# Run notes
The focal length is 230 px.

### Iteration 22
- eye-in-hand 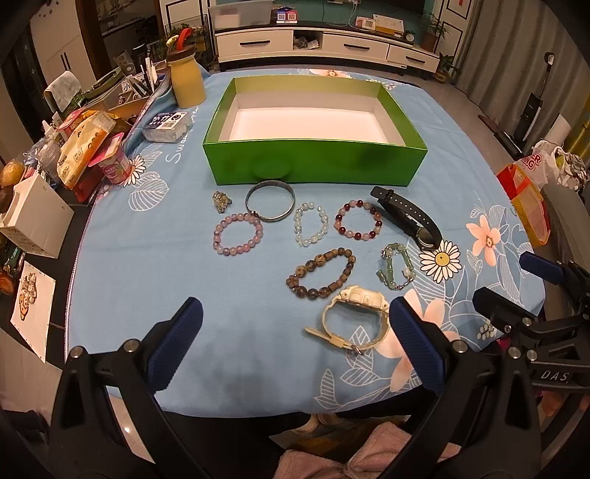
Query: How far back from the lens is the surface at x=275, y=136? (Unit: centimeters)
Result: 34.3cm

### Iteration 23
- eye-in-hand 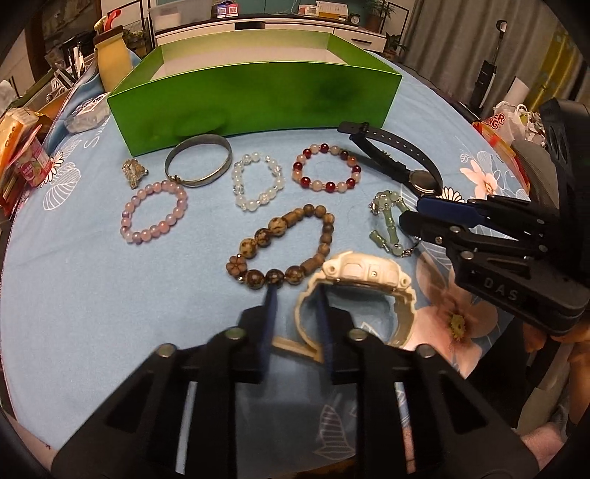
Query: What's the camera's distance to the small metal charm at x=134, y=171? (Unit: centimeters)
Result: 15.4cm
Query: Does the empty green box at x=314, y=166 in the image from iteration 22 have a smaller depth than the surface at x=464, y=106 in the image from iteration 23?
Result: yes

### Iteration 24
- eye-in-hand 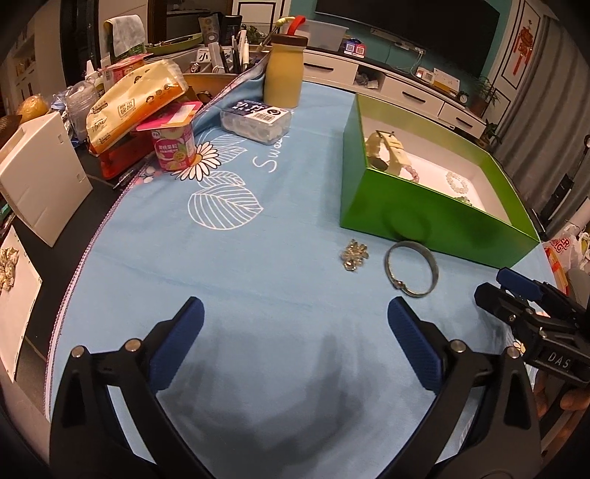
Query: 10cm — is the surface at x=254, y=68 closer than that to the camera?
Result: no
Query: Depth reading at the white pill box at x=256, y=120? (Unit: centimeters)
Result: 26.2cm

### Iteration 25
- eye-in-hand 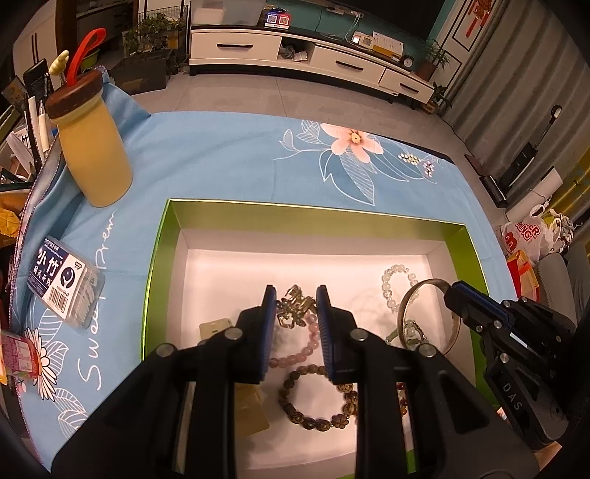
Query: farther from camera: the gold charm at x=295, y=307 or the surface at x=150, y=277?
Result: the gold charm at x=295, y=307
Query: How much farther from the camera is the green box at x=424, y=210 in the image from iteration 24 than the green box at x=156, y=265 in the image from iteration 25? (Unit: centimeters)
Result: 6.4cm
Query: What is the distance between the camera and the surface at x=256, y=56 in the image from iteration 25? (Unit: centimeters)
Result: 116.8cm
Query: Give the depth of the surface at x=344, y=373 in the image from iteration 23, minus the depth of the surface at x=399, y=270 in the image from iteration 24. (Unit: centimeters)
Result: -13.1cm
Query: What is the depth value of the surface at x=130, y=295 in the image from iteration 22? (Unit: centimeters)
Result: 21.2cm
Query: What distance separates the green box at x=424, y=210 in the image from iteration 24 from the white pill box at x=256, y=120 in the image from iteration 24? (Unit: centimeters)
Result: 22.3cm
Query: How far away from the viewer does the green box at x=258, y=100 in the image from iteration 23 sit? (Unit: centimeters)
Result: 17.0cm
